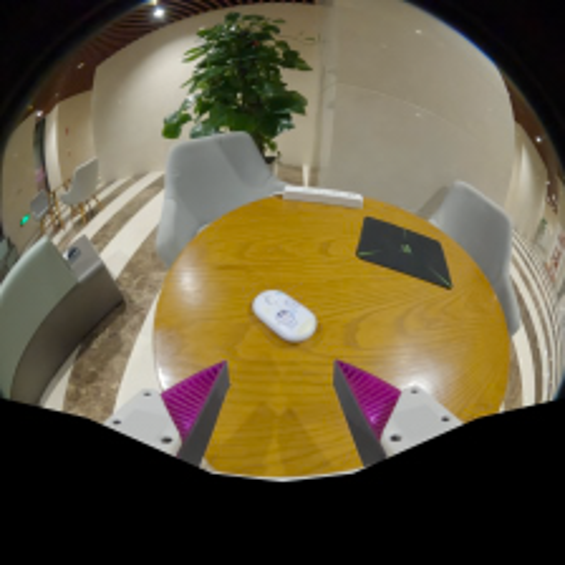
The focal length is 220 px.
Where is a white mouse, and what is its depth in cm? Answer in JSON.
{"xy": [291, 321], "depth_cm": 30.4}
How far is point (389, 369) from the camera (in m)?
0.277
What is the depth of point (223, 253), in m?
0.445
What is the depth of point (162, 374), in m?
0.260
